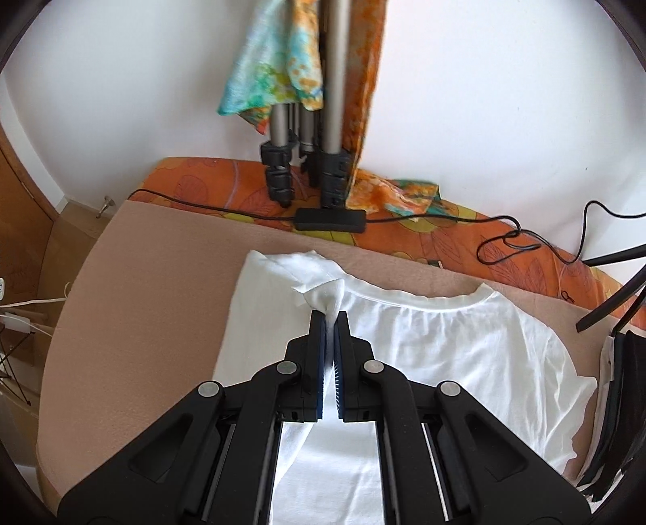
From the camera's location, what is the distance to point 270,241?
23.0 centimetres

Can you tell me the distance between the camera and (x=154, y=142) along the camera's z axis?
0.996ft

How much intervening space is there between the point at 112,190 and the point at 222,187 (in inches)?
19.79

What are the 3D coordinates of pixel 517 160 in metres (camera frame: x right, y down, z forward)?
(0.206, -0.099, 0.183)

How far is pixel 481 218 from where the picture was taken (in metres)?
0.26

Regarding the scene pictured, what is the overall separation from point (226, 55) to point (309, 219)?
19.3 centimetres

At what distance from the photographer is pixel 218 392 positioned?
0.06 metres

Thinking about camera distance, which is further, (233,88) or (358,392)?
(233,88)

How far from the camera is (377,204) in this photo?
0.829 ft

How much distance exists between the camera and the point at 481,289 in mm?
196

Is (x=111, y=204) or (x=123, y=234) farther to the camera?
(x=111, y=204)

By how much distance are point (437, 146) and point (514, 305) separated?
0.576ft

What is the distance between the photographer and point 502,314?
0.583 ft

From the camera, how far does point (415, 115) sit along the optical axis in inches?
7.58

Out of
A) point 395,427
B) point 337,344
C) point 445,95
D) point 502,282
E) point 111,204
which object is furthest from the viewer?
point 111,204

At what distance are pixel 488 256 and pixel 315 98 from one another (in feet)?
0.77

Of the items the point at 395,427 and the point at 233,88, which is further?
the point at 233,88

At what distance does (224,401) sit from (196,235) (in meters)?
0.21

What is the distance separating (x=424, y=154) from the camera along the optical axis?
0.23 meters

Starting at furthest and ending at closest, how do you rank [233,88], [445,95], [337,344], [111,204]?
1. [111,204]
2. [445,95]
3. [233,88]
4. [337,344]

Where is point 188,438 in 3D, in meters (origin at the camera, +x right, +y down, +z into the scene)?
(-0.035, 0.048, 0.045)

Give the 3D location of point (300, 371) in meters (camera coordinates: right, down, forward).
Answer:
(-0.006, 0.038, 0.076)

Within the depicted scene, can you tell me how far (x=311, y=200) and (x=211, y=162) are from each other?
6.45 inches
